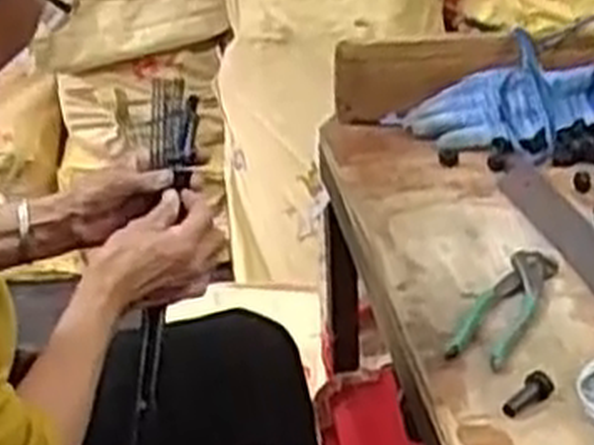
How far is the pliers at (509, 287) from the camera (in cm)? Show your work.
Opposite edges: (524, 250), (451, 360)
Actual size parallel to the image plane ~ 9.5 cm
Size in the image = sqrt((524 - 451)**2 + (360 - 250)**2) = 132 px
Focal length ~ 1160 px
Distance = focal length * actual size / size in the image = 1160 * 9.5 / 132 = 83.5 cm
